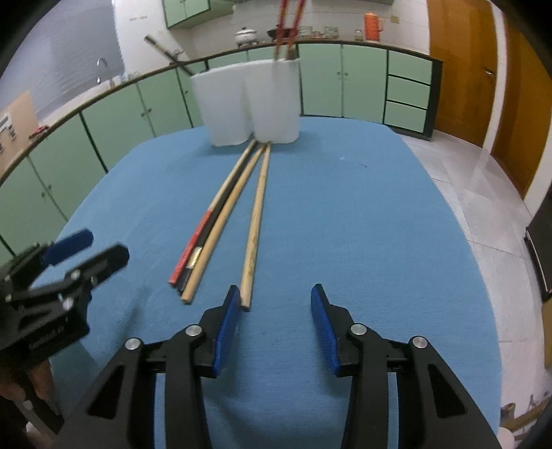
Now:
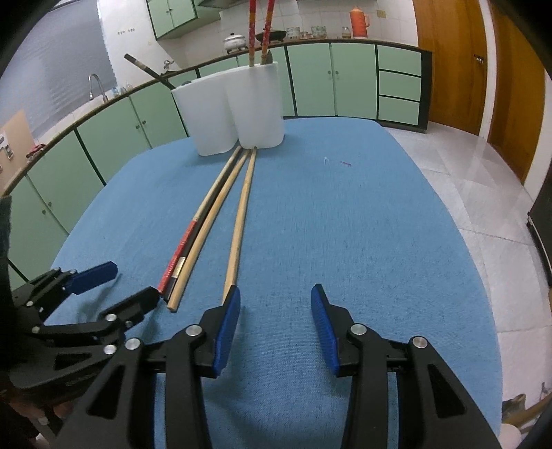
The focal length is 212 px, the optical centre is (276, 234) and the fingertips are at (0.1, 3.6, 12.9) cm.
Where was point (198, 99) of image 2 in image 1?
[216, 89]
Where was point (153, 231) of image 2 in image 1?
[163, 220]
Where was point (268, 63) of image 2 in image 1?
[294, 58]
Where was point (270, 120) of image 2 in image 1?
[288, 115]
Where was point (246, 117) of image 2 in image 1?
[264, 110]
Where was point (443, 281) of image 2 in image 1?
[449, 284]
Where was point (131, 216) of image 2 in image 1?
[139, 203]
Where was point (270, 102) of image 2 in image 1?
[289, 98]
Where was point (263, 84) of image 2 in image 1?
[285, 79]
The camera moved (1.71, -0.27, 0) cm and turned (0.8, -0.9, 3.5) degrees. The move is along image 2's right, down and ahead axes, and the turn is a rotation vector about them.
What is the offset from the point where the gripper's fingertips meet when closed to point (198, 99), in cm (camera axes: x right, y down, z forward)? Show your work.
Match in image 1: (216, 89)
Lens distortion: too large to triangulate
Depth ~ 22.2 cm
Right of the camera ~ -10.1 cm
Down from the camera ~ -17.6 cm
From the fingertips = (right, down, depth) - fingertips = (-10.1, -17.6, 22.2) - (0.1, 3.6, 12.9) = (-10.2, -21.2, 9.3) cm
If I closed now, would that point be between the fingertips? no
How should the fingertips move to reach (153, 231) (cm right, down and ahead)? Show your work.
Match in image 1: (163, 220)
Lens distortion: too large to triangulate
Depth ~ 19.8 cm
Right of the camera ~ -13.0 cm
Down from the camera ~ -0.3 cm
From the fingertips = (right, down, depth) - fingertips = (-13.0, -0.3, 19.8) - (0.1, 3.6, 12.9) = (-13.1, -3.9, 6.9) cm
If I closed now, would that point be between the fingertips? no
